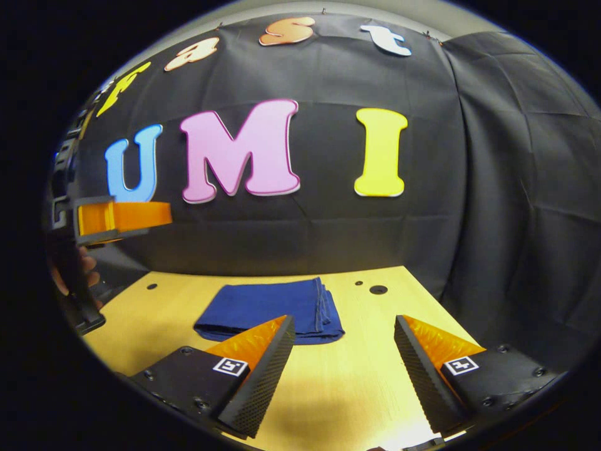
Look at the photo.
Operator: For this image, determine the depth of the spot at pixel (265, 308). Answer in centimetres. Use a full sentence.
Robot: The distance from the camera to the spot at pixel (265, 308) is 45.0 cm.
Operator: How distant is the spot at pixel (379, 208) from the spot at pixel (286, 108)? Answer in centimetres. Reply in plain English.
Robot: Straight-line distance, the spot at pixel (286, 108) to the spot at pixel (379, 208): 42.1 cm.
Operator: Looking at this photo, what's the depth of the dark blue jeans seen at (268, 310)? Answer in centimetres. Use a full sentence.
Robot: The depth of the dark blue jeans seen at (268, 310) is 44.2 cm.
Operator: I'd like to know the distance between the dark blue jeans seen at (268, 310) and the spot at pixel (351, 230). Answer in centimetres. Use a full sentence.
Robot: From the dark blue jeans seen at (268, 310) to the spot at pixel (351, 230) it is 34.0 cm.
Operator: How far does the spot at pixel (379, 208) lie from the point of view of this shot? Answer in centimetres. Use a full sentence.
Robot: The camera is separated from the spot at pixel (379, 208) by 54.3 cm.
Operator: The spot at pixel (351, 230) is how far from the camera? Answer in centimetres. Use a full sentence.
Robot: The spot at pixel (351, 230) lies at roughly 57.0 cm from the camera.
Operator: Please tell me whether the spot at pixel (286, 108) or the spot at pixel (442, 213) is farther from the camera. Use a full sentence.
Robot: Of the two, the spot at pixel (286, 108) and the spot at pixel (442, 213), the farther is the spot at pixel (442, 213).
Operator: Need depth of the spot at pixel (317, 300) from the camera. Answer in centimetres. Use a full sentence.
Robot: By my estimate, the spot at pixel (317, 300) is 46.0 cm from the camera.
